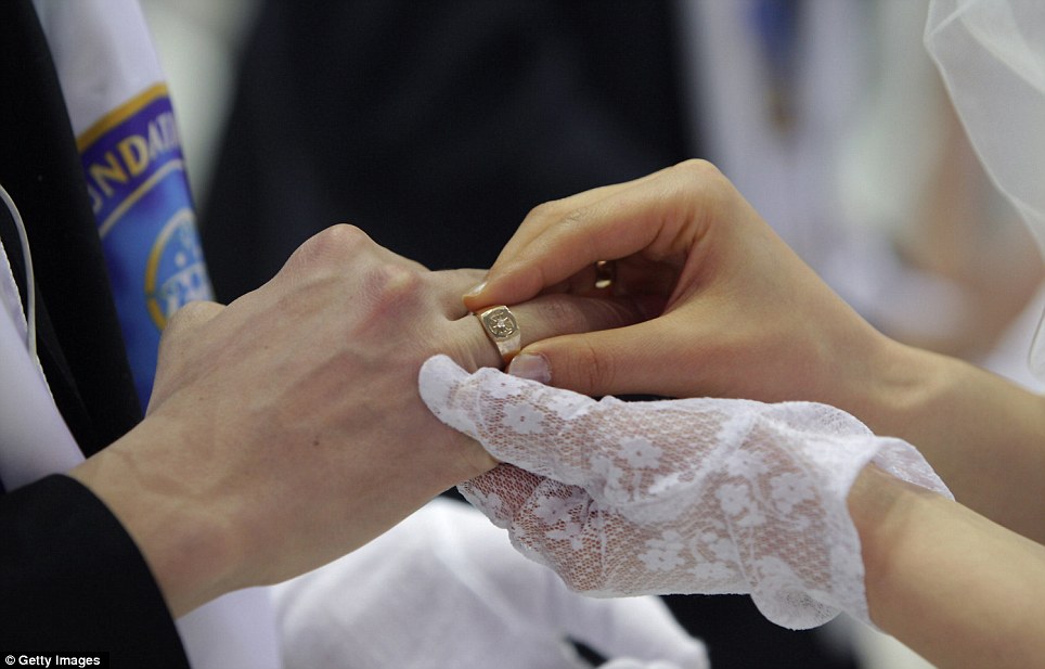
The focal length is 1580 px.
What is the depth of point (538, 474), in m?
0.503
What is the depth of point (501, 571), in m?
0.620
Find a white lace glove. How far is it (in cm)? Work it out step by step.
Location: (675, 490)
Endpoints: (424, 399), (949, 494)
Size in the image = √((949 − 424)² + (494 − 399)²) = 534 px
Real size ≈ 16.5 cm
Depth = focal length × real size / size in the image = 1580 × 16.5 / 534 = 48.8 cm
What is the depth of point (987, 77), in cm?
56.1
